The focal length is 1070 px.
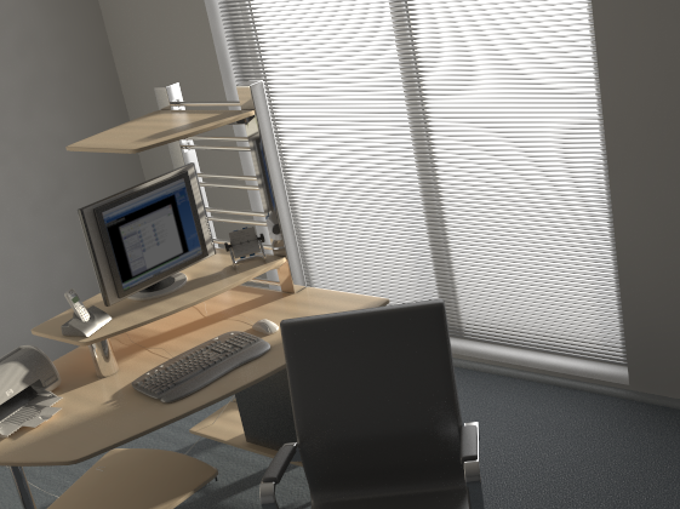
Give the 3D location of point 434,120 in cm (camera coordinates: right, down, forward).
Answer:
(40, -57, 463)

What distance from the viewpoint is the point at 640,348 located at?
4325 mm

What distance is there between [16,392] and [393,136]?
81.1 inches

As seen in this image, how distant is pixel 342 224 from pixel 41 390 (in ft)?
6.33

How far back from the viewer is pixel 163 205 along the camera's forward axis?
3973 millimetres

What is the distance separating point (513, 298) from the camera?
4721 millimetres

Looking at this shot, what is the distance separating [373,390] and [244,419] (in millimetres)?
1346

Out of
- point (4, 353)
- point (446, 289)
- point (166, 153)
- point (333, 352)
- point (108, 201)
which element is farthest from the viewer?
point (166, 153)

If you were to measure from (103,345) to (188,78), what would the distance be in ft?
6.73

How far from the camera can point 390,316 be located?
3.10m

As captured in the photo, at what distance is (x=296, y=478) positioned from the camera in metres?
4.32

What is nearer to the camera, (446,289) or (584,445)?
(584,445)

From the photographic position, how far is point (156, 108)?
18.6ft

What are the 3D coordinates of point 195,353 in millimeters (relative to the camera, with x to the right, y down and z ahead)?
(-509, 348, 3772)

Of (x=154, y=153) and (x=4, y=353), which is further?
(x=154, y=153)

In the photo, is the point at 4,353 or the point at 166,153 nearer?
the point at 4,353

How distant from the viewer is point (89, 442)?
3.35m

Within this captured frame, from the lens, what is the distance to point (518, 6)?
4155mm

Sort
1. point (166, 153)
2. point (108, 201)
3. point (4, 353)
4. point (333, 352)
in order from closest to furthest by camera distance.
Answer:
point (333, 352) → point (108, 201) → point (4, 353) → point (166, 153)

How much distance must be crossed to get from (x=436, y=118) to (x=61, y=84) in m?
2.07

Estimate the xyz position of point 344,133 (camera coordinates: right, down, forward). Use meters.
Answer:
(0.02, -0.56, 4.97)

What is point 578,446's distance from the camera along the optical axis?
4.17m

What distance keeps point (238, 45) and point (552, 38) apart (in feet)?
5.59
